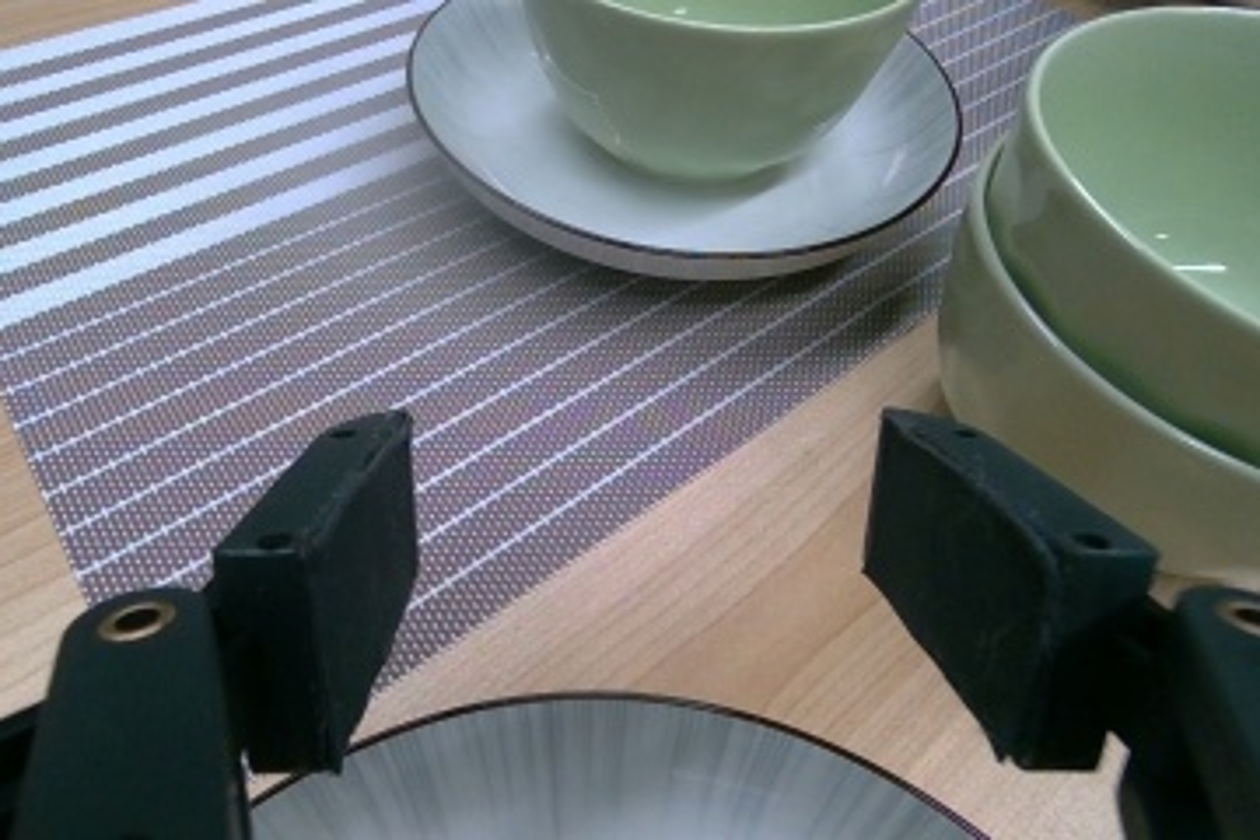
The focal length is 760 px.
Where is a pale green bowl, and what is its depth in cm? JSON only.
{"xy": [708, 85], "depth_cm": 19.8}
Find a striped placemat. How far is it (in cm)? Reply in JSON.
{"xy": [232, 271], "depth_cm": 23.0}
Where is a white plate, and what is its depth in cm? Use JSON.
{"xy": [582, 764], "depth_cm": 12.7}
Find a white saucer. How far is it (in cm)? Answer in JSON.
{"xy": [764, 225], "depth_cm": 24.3}
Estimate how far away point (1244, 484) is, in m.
0.125
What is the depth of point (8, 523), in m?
0.179
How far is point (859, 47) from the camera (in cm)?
19.6
